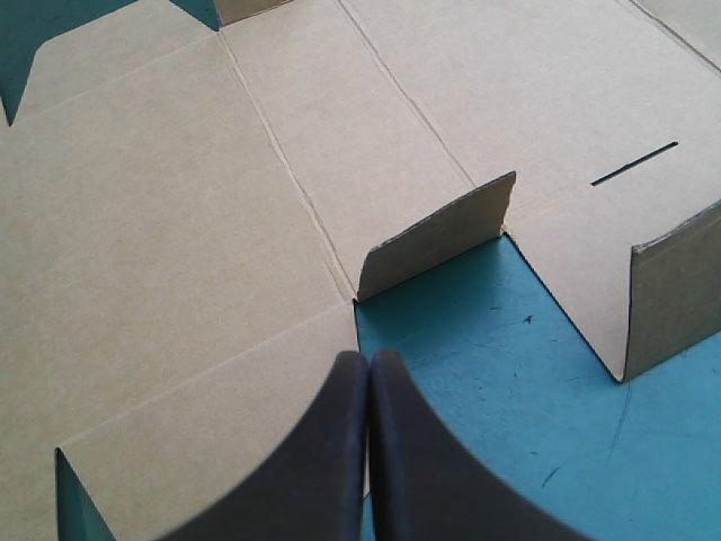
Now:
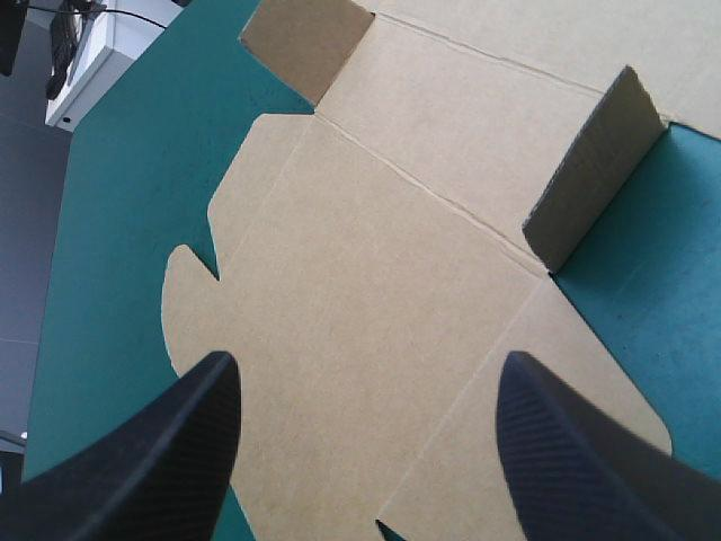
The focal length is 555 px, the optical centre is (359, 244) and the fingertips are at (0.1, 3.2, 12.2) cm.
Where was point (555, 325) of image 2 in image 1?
[335, 345]
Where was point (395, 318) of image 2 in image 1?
[192, 267]
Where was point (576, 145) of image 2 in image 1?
[445, 210]
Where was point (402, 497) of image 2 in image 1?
[99, 436]
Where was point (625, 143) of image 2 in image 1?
[471, 229]
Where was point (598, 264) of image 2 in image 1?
[395, 312]
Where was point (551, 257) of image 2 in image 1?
[365, 288]
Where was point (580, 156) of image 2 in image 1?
[441, 219]
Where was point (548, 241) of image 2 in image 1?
[374, 274]
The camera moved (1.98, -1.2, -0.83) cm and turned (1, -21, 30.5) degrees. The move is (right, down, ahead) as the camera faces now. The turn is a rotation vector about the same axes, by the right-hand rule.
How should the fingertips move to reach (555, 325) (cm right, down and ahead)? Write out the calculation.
Same point in image 1: (335, 345)
Lens distortion: small
Without the rotation = (335, 345) rotated by (-1, 21, -30.5) degrees = (599, 304)
Shift in x = 599 - 555 = 44 px
Pixels from centre = 599 - 359 = 240 px
Depth = (focal length * move right - pixels from centre * move ahead) / shift = (555 * 1.98 - 240 * (-0.83)) / 44 = (1098.9 - (-199.2)) / 44 = 1298.1 / 44 = 29.5 cm
Right of the camera = (x - centre x) * depth / focal length = (555 - 359) * 29.5 / 555 = 10.4 cm
Down from the camera = (y - centre y) * depth / focal length = (325 - 244) * 29.5 / 555 = 4.3 cm
Offset = (right, down, depth) - fingertips = (10.4, 4.3, 29.5) - (0.1, 3.2, 12.2) = (10.3, 1.1, 17.3) cm
Is that point where the fingertips would close? no
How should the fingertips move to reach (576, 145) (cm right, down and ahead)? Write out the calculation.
Same point in image 1: (445, 210)
Lens distortion: small
Without the rotation = (445, 210) rotated by (-1, 21, -30.5) degrees = (633, 114)
Shift in x = 633 - 576 = 57 px
Pixels from centre = 633 - 359 = 274 px
Depth = (focal length * move right - pixels from centre * move ahead) / shift = (555 * 1.98 - 274 * (-0.83)) / 57 = (1098.9 - (-227.42)) / 57 = 1326.32 / 57 = 23.3 cm
Right of the camera = (x - centre x) * depth / focal length = (576 - 359) * 23.3 / 555 = 9.1 cm
Down from the camera = (y - centre y) * depth / focal length = (145 - 244) * 23.3 / 555 = -4.2 cm
Offset = (right, down, depth) - fingertips = (9.1, -4.2, 23.3) - (0.1, 3.2, 12.2) = (9.0, -7.4, 11.1) cm
Is that point where the fingertips would close? no
